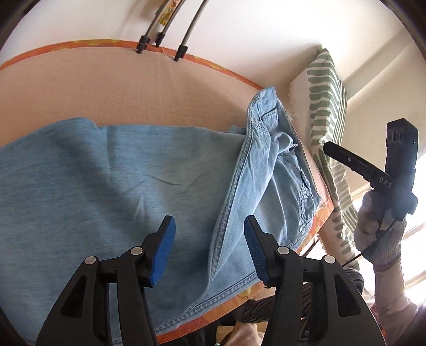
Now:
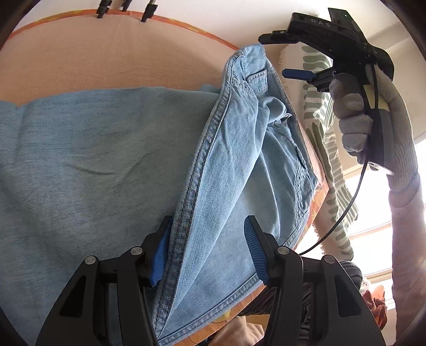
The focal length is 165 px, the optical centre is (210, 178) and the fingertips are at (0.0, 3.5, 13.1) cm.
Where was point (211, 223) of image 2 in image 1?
[242, 218]
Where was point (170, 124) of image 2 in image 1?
[214, 155]
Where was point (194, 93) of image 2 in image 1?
[228, 135]
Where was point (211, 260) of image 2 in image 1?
[240, 247]
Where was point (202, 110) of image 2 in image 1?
[234, 146]
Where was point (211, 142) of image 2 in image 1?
[242, 167]
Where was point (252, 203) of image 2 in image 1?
[266, 211]
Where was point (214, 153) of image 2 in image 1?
[244, 174]
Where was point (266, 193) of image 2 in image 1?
[276, 205]
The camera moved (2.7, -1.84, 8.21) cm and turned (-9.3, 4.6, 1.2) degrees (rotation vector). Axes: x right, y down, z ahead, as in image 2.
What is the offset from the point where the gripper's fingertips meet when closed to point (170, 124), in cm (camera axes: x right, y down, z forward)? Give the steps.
Same point in image 1: (214, 155)
Lens distortion: too large to triangulate
Depth by eye ≈ 15.3 cm
Right of the camera ≈ -3.9 cm
Down from the camera ≈ -5.3 cm
Offset = (right, down, depth) - fingertips = (-3.9, -5.3, 15.3) - (0.0, 3.5, 13.1) = (-3.9, -8.8, 2.2) cm
Between the fingers? no
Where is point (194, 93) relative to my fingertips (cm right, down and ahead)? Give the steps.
Same point in image 1: (228, 135)
Lens distortion: too large to triangulate
Depth by eye ≈ 16.7 cm
Right of the camera ≈ -1.8 cm
Down from the camera ≈ -9.5 cm
Offset = (right, down, depth) - fingertips = (-1.8, -9.5, 16.7) - (0.0, 3.5, 13.1) = (-1.8, -13.0, 3.6) cm
Between the fingers? no
